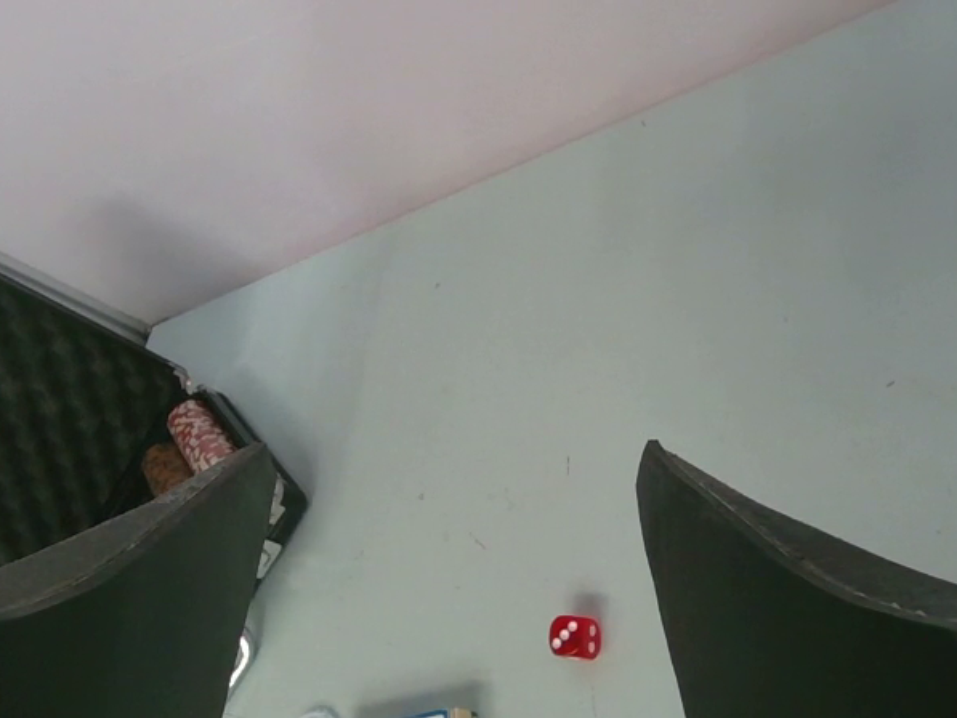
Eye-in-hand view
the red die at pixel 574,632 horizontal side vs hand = Right.
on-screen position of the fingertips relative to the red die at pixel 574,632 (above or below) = Above.
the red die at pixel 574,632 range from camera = 31 centimetres.
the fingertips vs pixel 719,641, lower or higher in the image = Higher.
